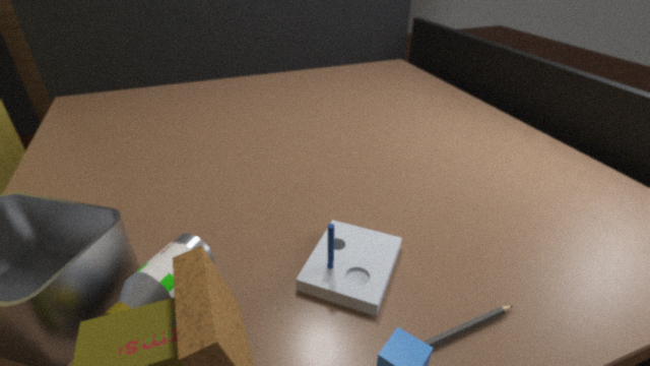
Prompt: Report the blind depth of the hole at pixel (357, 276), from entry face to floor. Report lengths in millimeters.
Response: 4 mm.

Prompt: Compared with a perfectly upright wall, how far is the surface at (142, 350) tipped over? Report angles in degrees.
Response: 90°.

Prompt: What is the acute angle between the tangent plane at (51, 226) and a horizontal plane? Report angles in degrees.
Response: 90°.

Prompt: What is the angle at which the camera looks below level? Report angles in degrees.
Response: 33°.

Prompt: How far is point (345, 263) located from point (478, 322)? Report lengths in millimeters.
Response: 139 mm.

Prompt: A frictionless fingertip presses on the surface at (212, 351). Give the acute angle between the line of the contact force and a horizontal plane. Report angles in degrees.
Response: 0°.

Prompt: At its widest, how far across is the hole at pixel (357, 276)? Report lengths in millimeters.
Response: 26 mm.

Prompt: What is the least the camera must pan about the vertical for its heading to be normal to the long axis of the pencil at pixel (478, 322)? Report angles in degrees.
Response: 25°.

